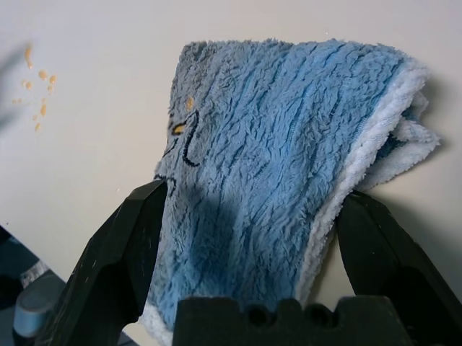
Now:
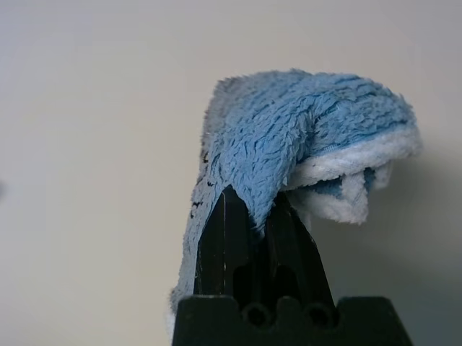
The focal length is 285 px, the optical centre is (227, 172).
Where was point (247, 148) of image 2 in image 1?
moved
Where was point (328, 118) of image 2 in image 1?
moved
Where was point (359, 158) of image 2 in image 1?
moved
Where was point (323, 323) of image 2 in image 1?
on the gripper
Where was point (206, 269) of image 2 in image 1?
on the gripper
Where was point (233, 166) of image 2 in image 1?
moved
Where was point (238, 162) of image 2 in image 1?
moved
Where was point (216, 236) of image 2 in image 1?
on the gripper
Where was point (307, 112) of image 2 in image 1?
moved
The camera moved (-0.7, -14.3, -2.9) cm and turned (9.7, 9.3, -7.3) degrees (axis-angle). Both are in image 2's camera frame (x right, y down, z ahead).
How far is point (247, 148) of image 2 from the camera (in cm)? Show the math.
Match in image 1: it moved, so can't triangulate
Estimated depth ≈ 10.3 cm
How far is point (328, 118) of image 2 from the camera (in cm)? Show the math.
Match in image 1: it moved, so can't triangulate
Estimated depth ≈ 9.8 cm
